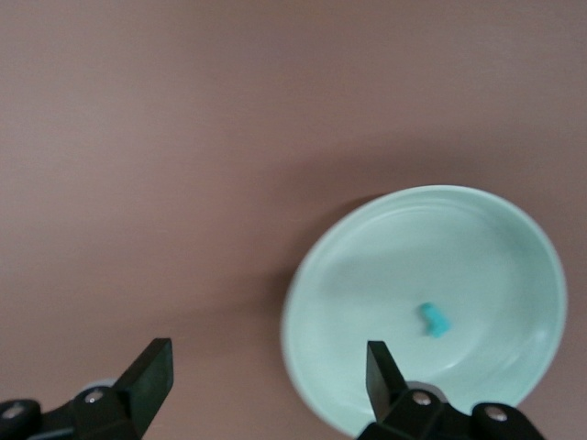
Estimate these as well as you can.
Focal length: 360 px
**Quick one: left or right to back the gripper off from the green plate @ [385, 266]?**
left

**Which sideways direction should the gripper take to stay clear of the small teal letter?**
left

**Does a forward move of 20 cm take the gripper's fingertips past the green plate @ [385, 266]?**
yes

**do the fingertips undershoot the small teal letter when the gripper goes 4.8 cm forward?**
yes

